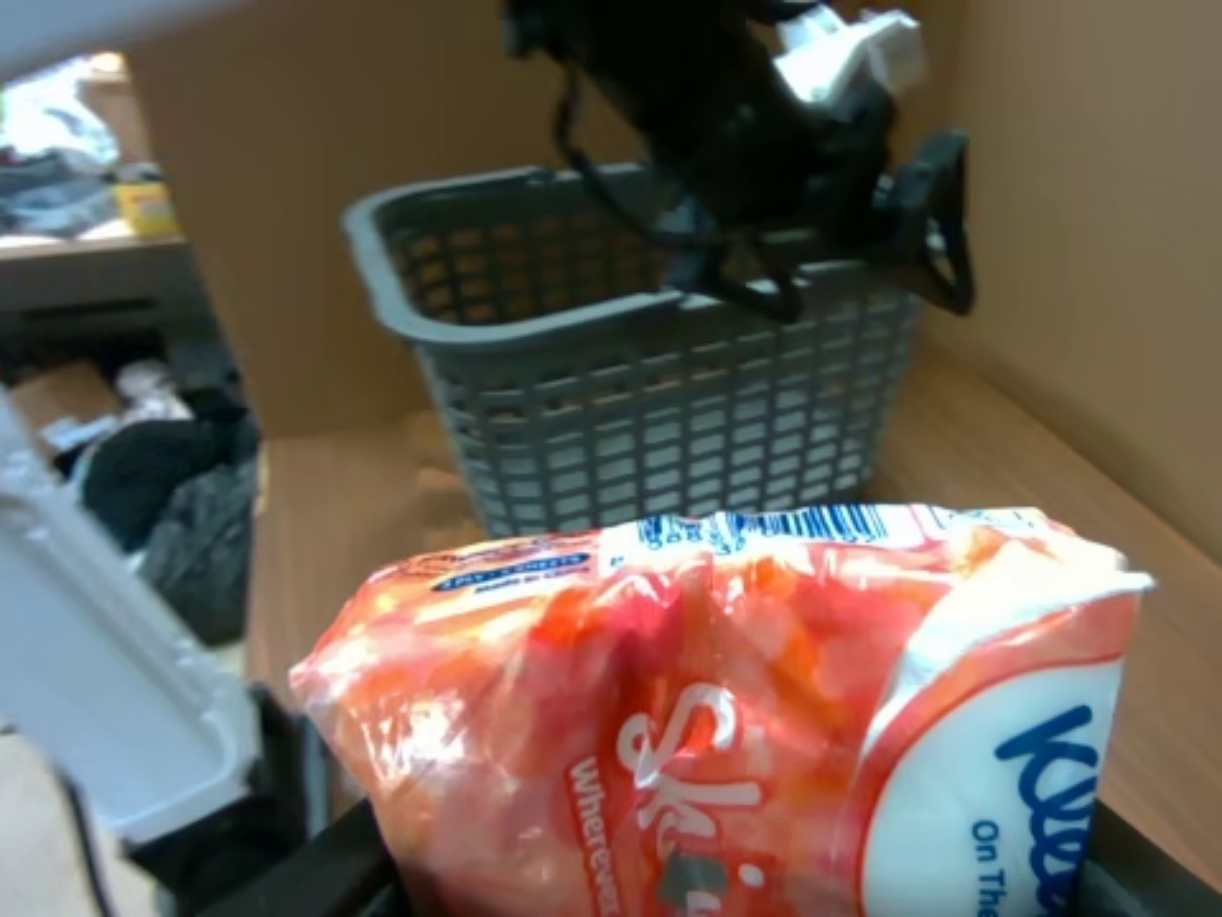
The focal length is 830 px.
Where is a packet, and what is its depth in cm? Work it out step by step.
Position in the image: (731, 714)
Endpoints: (309, 710), (1113, 710)
Size in pixels = 1113 - 309 = 804 px
Real size: about 6.3 cm
Depth = focal length * real size / size in pixels = 830 * 6.3 / 804 = 6.5 cm
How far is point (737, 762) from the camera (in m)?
0.064
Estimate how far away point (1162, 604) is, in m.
0.697
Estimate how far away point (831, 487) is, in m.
0.736
